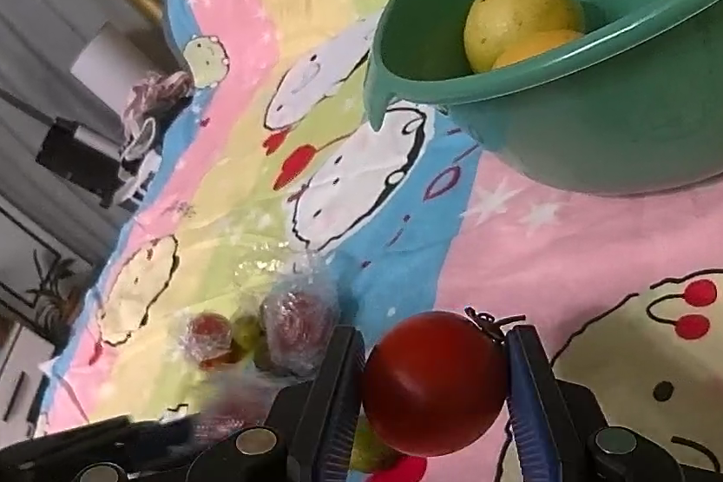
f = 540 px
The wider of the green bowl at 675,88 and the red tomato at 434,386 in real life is the green bowl.
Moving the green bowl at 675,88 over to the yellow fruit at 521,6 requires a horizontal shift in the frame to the left.
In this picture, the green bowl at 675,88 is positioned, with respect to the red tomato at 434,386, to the right.
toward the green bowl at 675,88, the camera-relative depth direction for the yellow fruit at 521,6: closer
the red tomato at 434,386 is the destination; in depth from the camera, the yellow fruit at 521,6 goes closer
